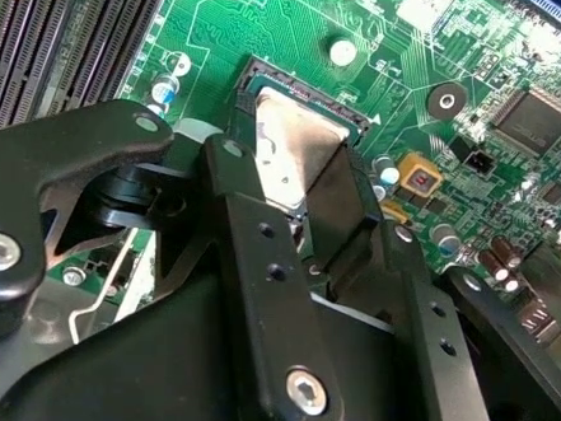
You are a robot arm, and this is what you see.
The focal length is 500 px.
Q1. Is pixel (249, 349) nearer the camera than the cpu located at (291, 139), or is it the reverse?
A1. pixel (249, 349)

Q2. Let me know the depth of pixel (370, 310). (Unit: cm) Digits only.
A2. 10

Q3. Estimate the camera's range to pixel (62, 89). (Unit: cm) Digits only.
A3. 14

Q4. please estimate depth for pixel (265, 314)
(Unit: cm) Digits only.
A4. 7

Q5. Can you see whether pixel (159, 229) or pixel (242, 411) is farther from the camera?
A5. pixel (159, 229)

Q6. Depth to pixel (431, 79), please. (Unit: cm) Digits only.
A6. 15

